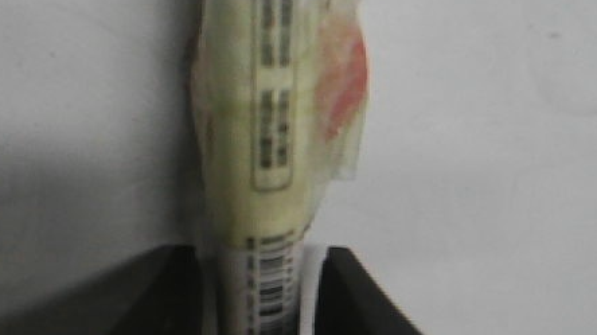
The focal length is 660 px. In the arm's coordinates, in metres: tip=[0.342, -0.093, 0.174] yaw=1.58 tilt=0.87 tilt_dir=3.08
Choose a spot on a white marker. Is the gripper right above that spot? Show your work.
White marker: pixel (268, 80)
Spot straight below the gripper: (259, 294)
Offset right in the picture ≈ -0.005 m
Offset up in the picture ≈ 0.016 m
Picture right, in the arm's axes = (cos(yaw), sin(yaw)) = (cos(1.58), sin(1.58)) = (-0.009, 1.000)
Picture up, in the arm's axes = (-sin(yaw), cos(yaw)) = (-1.000, -0.009)
Move = offset right × picture right + offset up × picture up = -0.005 × (-0.009, 1.000) + 0.016 × (-1.000, -0.009) = (-0.016, -0.005) m
New position = tip + move = (0.342, -0.093) + (-0.016, -0.005) = (0.326, -0.098) m
Distance to move = √((-0.016)² + (-0.005)²) = 0.017 m
Lined up (within 0.02 m)? 0.017 < 0.02, so yes
